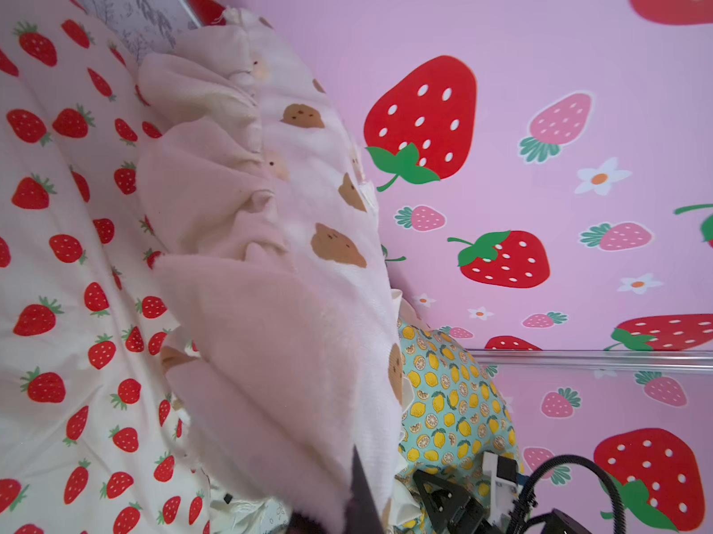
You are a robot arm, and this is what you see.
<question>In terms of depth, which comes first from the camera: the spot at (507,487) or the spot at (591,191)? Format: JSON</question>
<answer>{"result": "spot at (507,487)"}</answer>
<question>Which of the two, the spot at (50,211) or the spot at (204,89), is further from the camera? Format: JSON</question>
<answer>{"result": "spot at (204,89)"}</answer>
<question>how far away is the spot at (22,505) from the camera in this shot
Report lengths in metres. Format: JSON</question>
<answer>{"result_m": 0.143}</answer>
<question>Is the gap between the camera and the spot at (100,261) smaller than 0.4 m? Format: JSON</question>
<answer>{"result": true}</answer>
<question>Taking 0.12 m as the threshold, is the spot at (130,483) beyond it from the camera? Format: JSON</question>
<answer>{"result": true}</answer>
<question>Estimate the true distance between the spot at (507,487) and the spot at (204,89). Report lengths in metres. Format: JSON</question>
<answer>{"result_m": 0.554}</answer>
